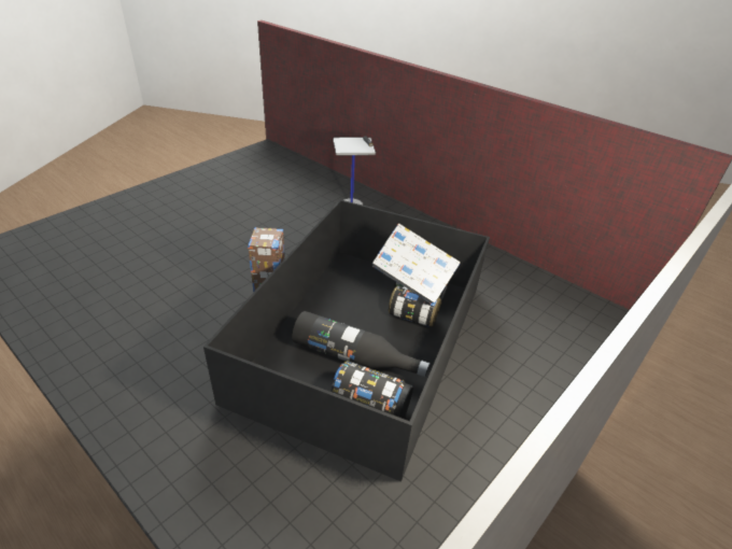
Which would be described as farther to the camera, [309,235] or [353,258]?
[353,258]

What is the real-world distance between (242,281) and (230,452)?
20.24 inches

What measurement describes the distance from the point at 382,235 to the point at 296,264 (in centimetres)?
28.0

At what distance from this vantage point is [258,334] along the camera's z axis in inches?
43.47

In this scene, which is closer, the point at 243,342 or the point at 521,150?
the point at 243,342

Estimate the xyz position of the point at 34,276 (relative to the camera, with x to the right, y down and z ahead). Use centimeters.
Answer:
(-86.9, 0.4, 130.3)

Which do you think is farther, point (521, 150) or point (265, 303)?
point (521, 150)

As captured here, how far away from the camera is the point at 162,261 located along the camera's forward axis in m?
1.384

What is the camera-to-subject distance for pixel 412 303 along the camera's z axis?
119.7cm

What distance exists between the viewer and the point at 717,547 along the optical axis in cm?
154.3

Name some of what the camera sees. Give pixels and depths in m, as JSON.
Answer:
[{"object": "bottle", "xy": [352, 345], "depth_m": 1.077}, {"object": "box", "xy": [416, 264], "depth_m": 1.141}, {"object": "can", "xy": [412, 307], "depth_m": 1.195}, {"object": "jar", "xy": [372, 389], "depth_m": 0.968}]

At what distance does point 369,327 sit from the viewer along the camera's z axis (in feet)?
3.993

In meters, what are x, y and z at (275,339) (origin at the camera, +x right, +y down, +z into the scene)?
(-0.211, 0.151, 1.168)

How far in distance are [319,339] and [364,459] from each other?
285 millimetres

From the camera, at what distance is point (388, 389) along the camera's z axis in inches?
38.02

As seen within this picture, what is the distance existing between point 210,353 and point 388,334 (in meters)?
0.442

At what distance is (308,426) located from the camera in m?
0.927

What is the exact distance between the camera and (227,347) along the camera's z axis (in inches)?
38.89
